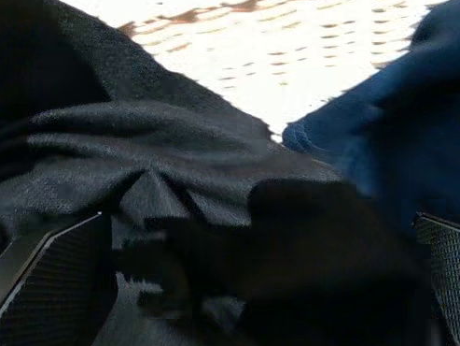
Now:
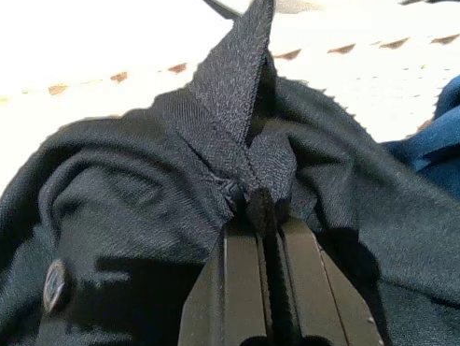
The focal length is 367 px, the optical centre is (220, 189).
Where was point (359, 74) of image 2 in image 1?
[312, 27]
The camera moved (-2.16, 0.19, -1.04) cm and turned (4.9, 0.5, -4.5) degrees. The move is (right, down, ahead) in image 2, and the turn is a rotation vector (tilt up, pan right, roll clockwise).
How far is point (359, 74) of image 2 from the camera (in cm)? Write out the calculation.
In image 1: (312, 27)
Lens distortion: small
Without the rotation = (312, 27) rotated by (-4.9, -0.5, 4.5) degrees = (316, 71)
Shift in x = 316 − 359 = -43 px
Pixels from centre = 316 − 220 = 96 px
Depth = (focal length × move right − pixels from centre × move ahead) / shift = (367 × (-2.16) − 96 × (-1.04)) / (-43) = (-792.72 − (-99.84)) / (-43) = -692.88 / (-43) = 16.1 cm
